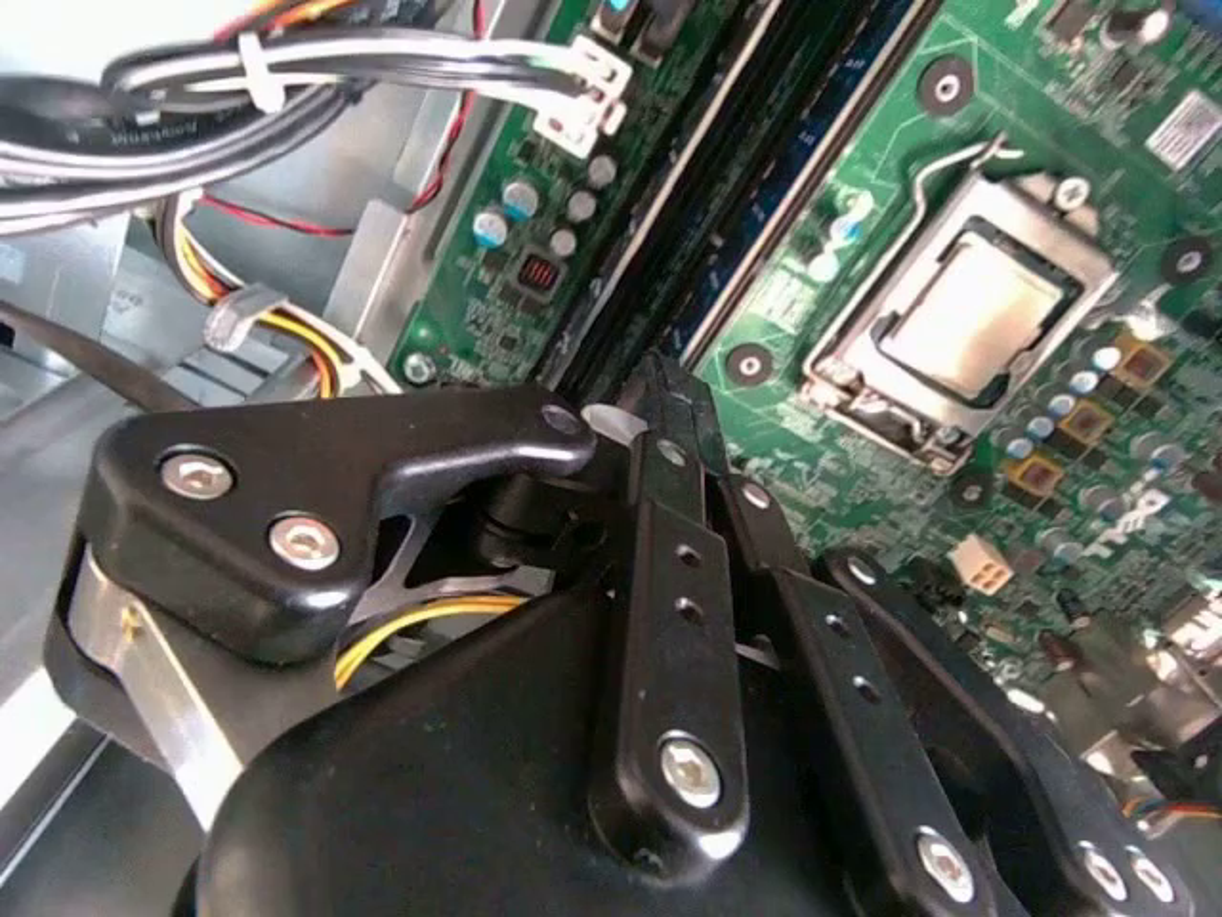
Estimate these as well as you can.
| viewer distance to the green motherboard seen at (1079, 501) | 21.3 cm |
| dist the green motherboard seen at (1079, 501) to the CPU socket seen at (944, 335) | 7.3 cm |
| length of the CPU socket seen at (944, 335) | 6.7 cm |
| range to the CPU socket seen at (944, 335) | 18.4 cm |
